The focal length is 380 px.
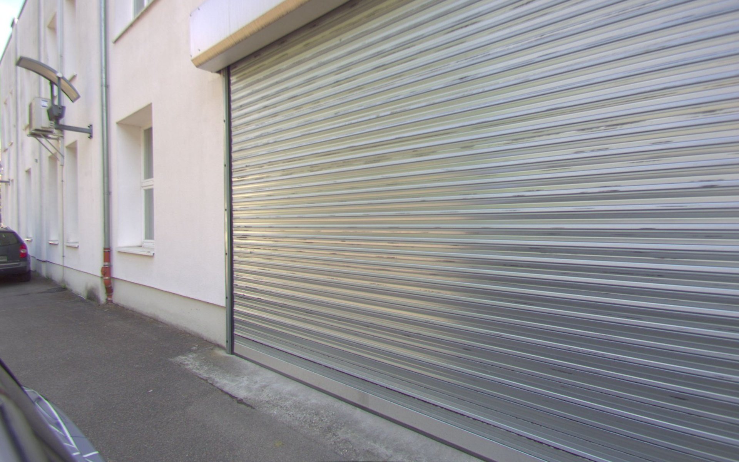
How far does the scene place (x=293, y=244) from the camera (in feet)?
11.9

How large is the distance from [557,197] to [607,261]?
15.9 inches

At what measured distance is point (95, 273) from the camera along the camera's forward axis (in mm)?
7553

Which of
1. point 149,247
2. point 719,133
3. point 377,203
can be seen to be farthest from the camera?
point 149,247

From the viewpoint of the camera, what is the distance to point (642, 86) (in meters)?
1.83

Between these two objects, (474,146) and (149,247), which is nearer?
(474,146)

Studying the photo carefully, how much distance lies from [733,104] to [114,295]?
869cm

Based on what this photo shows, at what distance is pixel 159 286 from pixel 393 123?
182 inches

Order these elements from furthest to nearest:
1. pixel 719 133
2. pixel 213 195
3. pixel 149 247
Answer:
1. pixel 149 247
2. pixel 213 195
3. pixel 719 133

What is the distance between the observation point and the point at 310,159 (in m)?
3.40

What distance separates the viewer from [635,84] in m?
1.85

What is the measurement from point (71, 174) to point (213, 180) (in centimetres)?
704

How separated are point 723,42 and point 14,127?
1895 centimetres

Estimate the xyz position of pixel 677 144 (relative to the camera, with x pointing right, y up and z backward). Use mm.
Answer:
(1445, 382, -1765)

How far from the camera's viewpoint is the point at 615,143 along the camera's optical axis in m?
1.91

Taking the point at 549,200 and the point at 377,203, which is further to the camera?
the point at 377,203

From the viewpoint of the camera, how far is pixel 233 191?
4.32 m

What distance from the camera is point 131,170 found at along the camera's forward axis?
7251 millimetres

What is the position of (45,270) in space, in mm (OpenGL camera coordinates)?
(-8966, -1113, -10826)

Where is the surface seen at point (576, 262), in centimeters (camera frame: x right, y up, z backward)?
(112, -17, -203)

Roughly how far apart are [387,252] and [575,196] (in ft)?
4.26

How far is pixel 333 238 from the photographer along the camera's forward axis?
10.6ft
